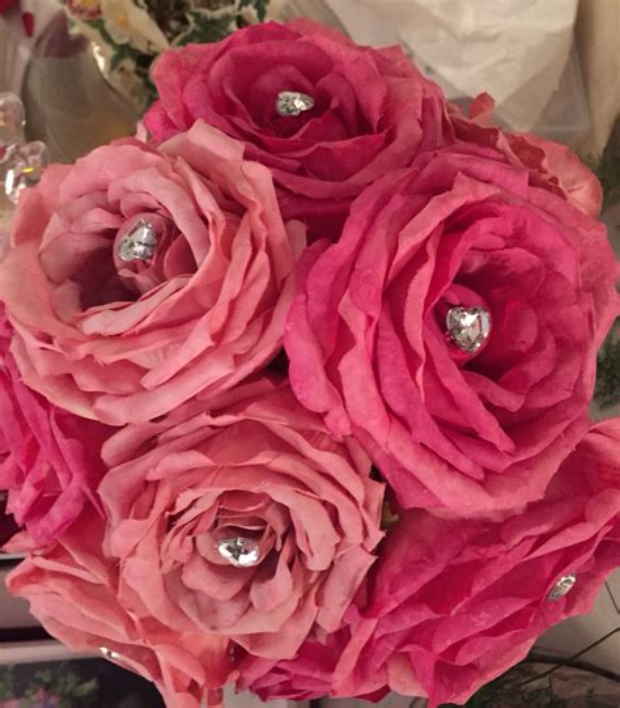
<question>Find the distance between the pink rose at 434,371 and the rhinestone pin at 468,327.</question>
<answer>1.5 cm</answer>
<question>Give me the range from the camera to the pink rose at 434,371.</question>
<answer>31.9 cm</answer>
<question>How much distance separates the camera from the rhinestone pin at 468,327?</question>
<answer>32.4 cm</answer>
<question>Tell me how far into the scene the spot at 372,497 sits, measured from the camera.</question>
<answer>33.3 cm</answer>
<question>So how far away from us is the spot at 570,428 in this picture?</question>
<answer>33.2 cm</answer>
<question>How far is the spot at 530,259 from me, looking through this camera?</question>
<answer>33.0 cm</answer>
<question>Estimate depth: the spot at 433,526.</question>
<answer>34.7 cm</answer>
